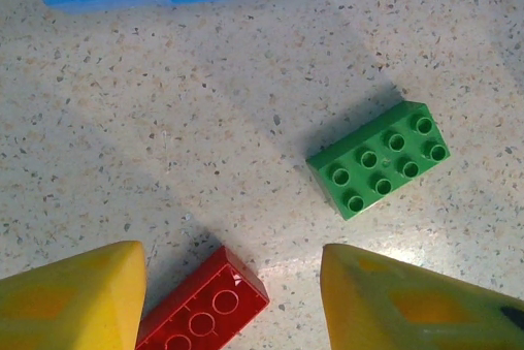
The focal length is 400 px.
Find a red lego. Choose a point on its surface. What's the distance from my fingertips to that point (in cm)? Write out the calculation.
Where the fingertips would meet: pixel (232, 264), depth ~ 9.3 cm
Red lego: pixel (202, 319), depth ~ 19.6 cm
Ahead = object depth - fingertip depth = 19.6 - 9.3 = 10.3 cm
Right of the fingertips ~ -1.3 cm
Down from the fingertips ~ 6.5 cm
Distance = sqrt(ahead**2 + right**2 + down**2) = sqrt(10.3**2 + (-1.3)**2 + 6.5**2) = 12.2 cm
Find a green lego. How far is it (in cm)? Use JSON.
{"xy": [378, 160], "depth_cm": 19.4}
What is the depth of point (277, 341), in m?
0.224
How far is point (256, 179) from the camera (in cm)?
21.1
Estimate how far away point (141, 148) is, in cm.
20.3
